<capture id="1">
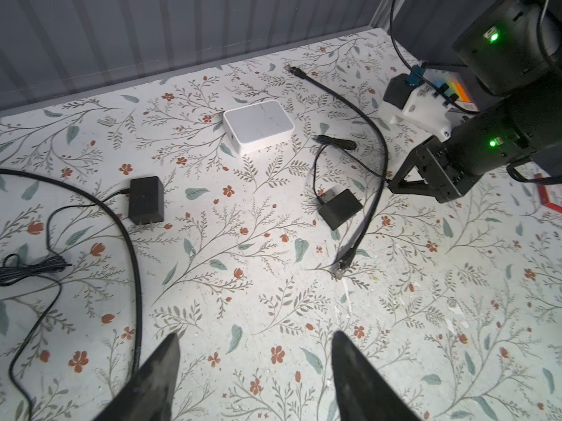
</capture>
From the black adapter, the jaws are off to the right as seen in the photo.
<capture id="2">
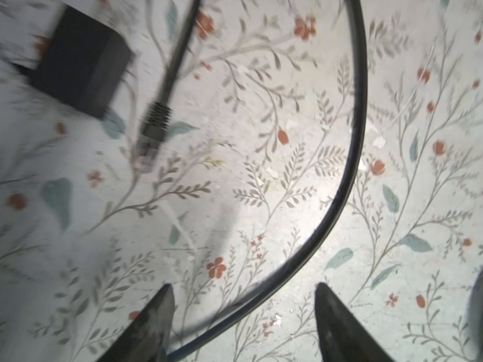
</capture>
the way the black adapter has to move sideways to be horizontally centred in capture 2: right.
